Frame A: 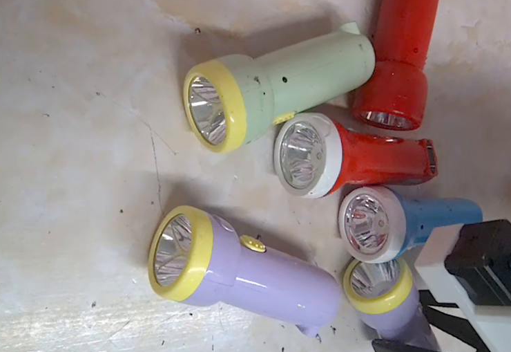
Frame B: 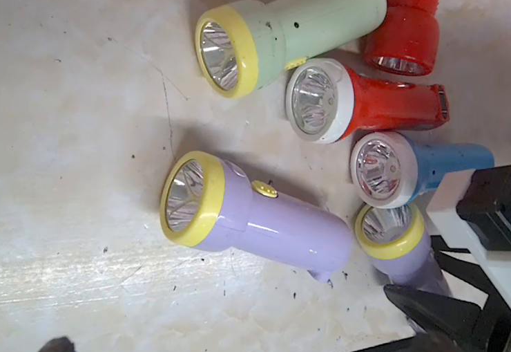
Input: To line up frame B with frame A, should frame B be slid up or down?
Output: down
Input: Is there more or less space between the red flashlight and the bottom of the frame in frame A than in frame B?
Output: less
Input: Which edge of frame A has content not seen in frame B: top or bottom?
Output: top
